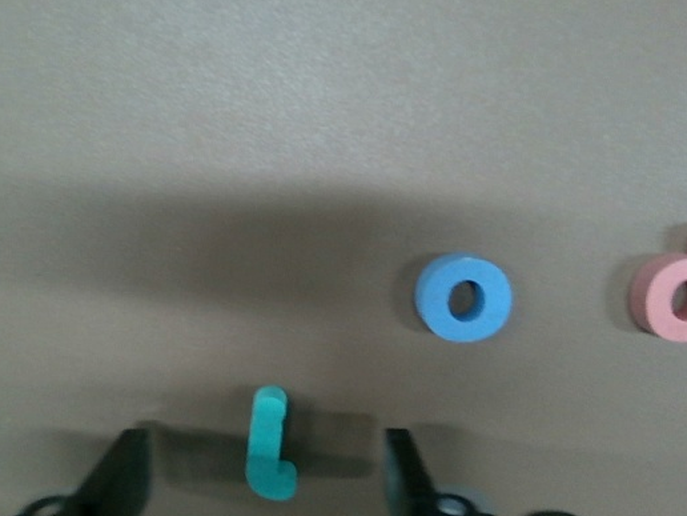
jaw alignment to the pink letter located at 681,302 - 12.3 cm right and 4.9 cm up.
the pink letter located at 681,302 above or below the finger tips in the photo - Above.
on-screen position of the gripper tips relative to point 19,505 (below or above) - Above.
